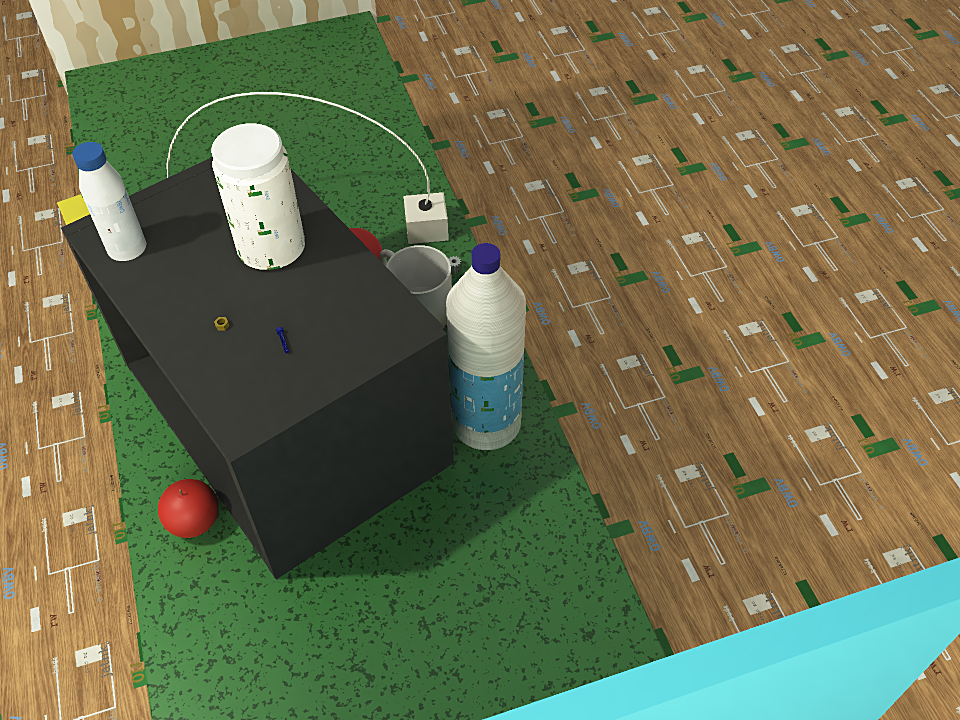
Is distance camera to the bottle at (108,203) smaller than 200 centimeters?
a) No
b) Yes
b
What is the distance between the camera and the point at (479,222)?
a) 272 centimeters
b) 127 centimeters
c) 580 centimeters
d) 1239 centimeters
a
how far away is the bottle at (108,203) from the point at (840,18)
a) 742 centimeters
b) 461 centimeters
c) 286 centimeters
c
